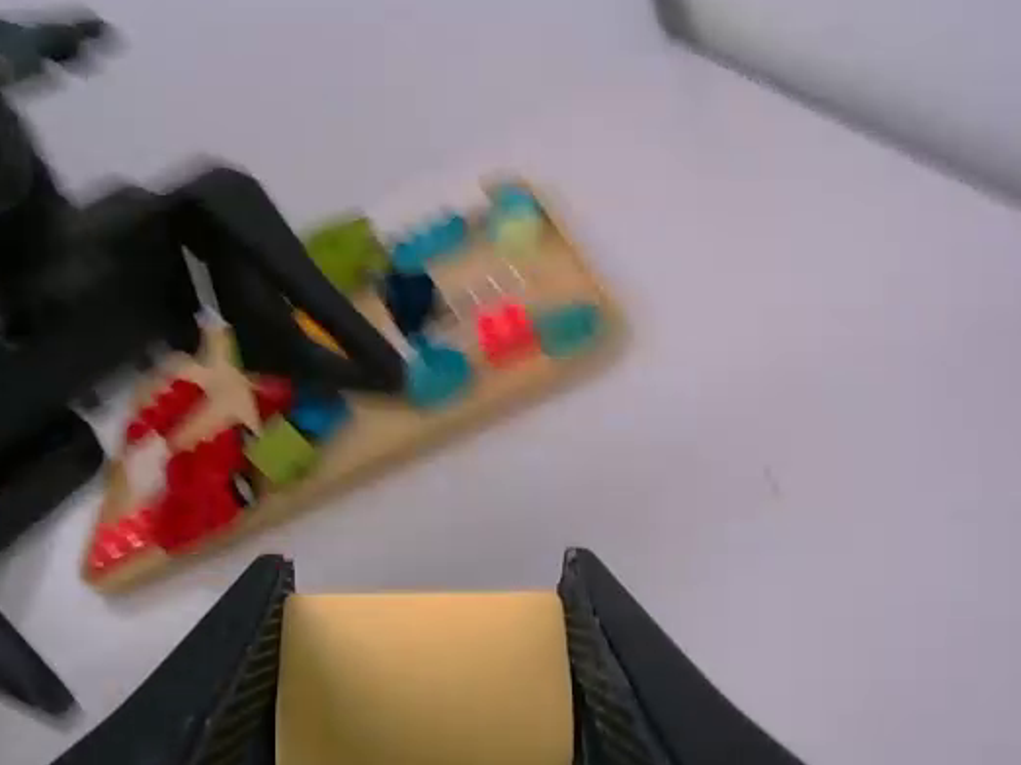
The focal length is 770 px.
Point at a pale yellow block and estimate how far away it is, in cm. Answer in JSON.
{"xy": [401, 684], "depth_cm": 8.2}
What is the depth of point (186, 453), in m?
0.496
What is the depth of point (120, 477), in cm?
56.4
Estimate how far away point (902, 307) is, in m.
0.361
